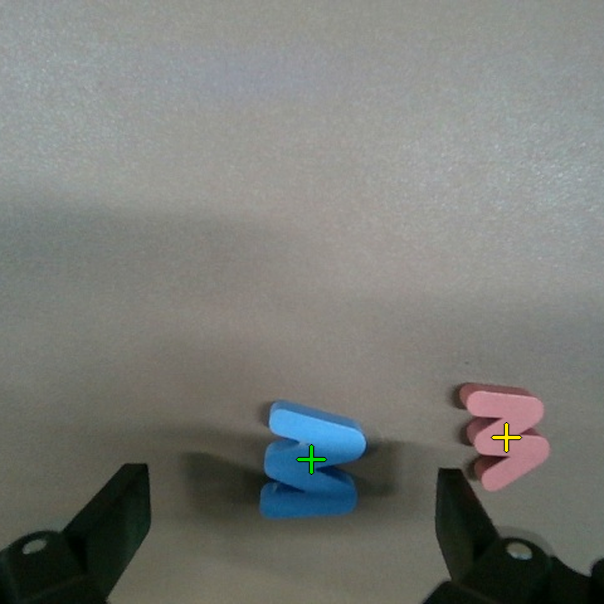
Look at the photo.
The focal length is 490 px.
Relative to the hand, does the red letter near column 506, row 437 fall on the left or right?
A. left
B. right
B
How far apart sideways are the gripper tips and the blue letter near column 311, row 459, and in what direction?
right: 6 millimeters
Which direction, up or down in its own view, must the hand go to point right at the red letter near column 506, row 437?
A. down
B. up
B
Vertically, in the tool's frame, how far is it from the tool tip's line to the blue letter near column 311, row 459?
up: 15 millimeters
